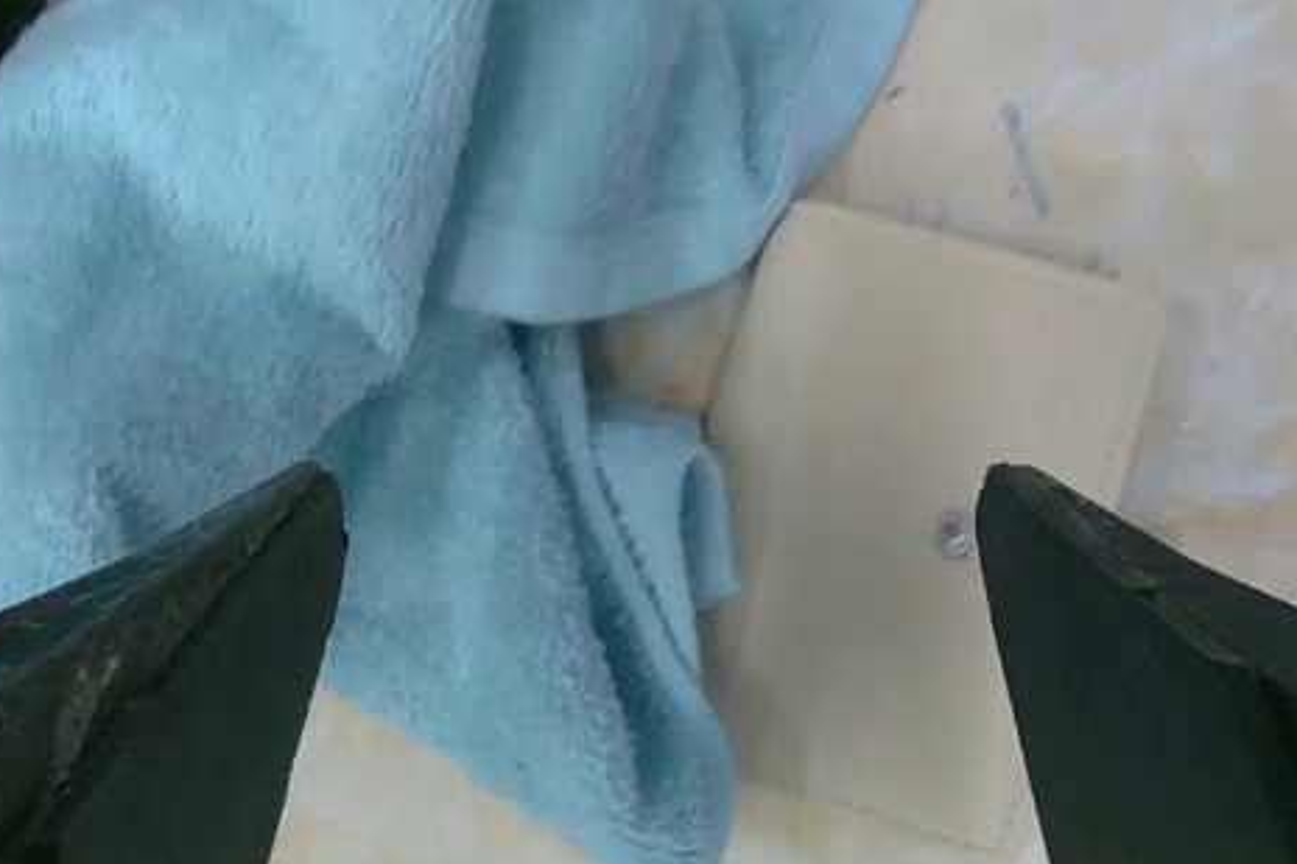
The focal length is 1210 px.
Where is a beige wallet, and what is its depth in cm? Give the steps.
Pixel: (937, 359)
Opposite edges: (808, 793), (977, 243)
Span in the image = √((977 - 808)² + (793 - 243)²) = 575 px
True span ≈ 10.3 cm
Depth = focal length · true span / span in the image = 1210 · 10.3 / 575 = 21.7 cm
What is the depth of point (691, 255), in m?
0.225
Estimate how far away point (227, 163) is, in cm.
19.3
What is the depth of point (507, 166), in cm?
19.9
